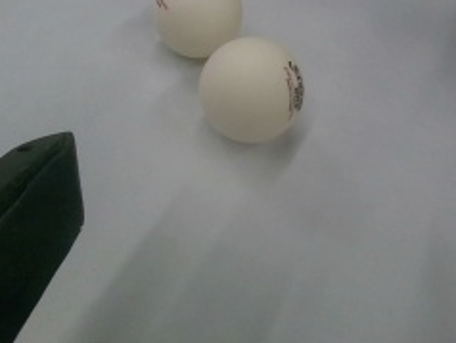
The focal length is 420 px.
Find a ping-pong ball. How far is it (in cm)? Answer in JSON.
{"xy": [198, 14], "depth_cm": 17.1}
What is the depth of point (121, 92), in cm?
17.6
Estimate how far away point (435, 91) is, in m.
0.213
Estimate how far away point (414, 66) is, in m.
0.224
